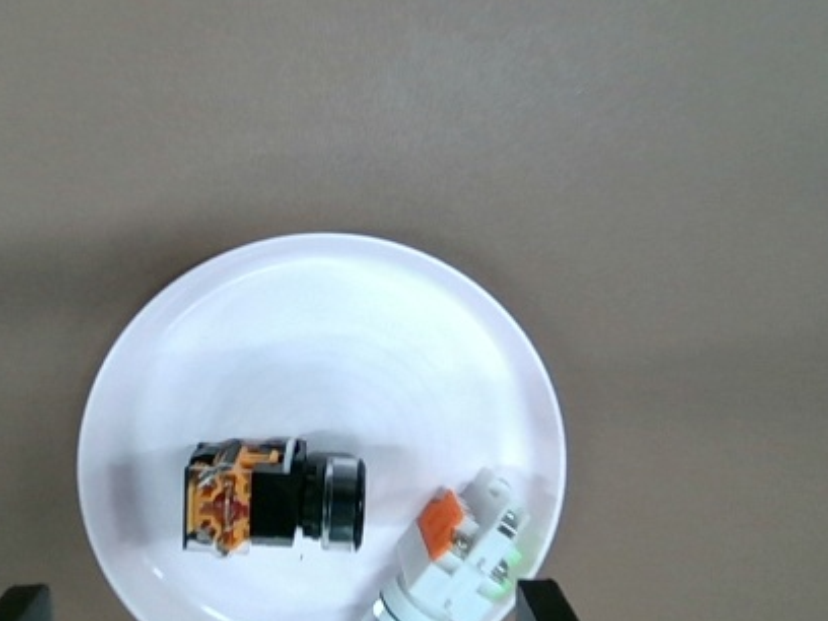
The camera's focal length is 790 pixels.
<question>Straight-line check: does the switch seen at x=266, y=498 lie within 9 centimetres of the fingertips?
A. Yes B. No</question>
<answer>B</answer>
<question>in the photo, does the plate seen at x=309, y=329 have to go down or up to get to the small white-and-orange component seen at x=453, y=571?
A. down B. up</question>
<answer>A</answer>
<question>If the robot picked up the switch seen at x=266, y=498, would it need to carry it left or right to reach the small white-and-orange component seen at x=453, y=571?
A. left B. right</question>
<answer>B</answer>
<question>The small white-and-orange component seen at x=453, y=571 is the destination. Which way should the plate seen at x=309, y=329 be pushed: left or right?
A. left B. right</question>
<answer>B</answer>
